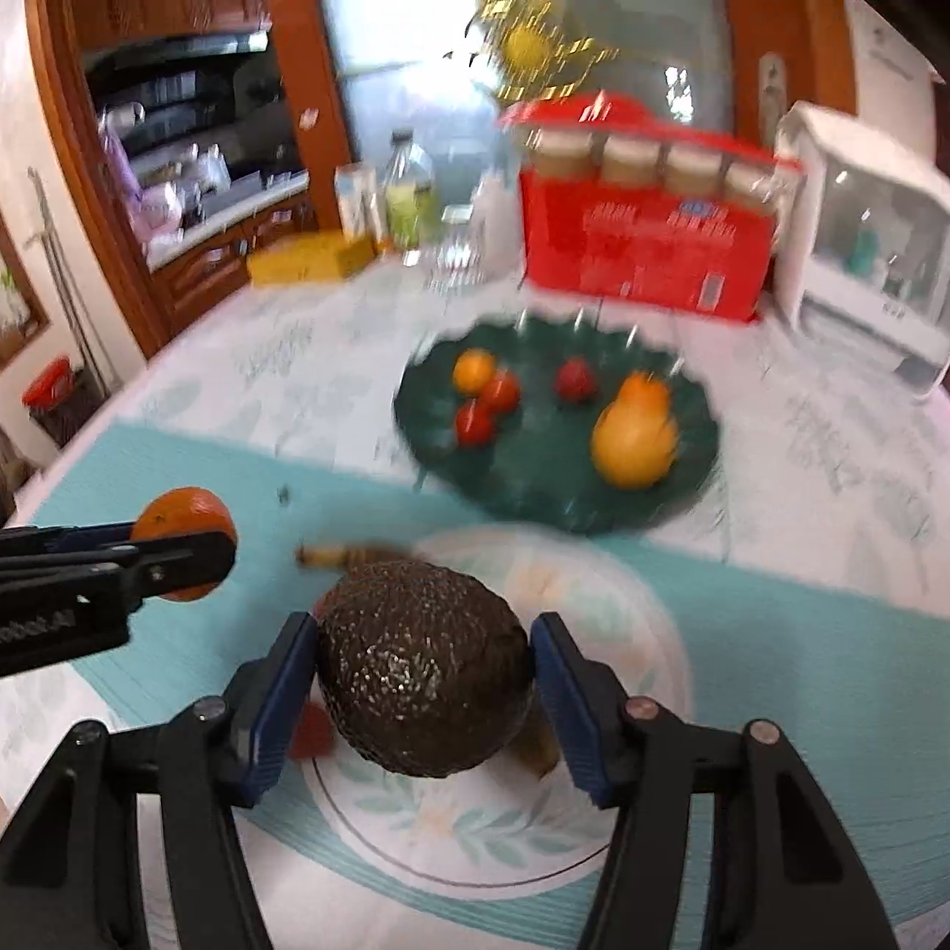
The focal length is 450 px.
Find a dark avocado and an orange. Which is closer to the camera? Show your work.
Dark avocado: at (424, 661), depth ≈ 9.3 cm
Orange: at (473, 374), depth ≈ 33.0 cm
Comparison: 9.3 < 33.0
Closer to the camera: dark avocado
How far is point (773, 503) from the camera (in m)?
0.245
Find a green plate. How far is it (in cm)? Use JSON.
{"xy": [538, 473], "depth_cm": 28.4}
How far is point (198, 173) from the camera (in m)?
1.184
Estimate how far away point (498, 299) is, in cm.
46.6
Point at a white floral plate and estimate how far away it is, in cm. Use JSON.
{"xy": [489, 832], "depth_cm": 16.1}
